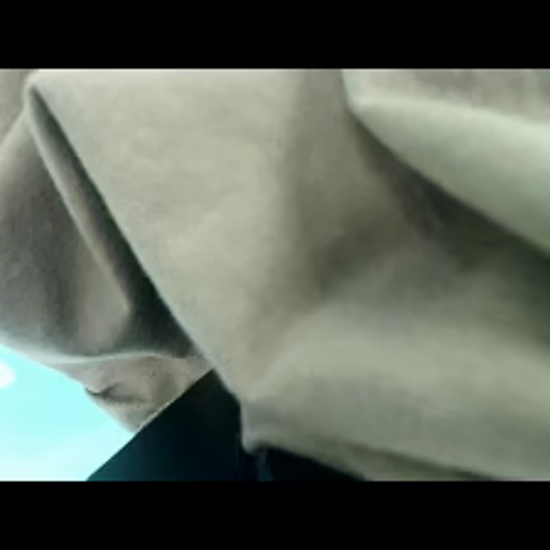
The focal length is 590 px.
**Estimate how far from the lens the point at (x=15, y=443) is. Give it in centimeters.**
20 centimeters.

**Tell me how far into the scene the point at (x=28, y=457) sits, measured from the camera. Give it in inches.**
8 inches.

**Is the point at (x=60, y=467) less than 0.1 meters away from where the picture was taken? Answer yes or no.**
No.

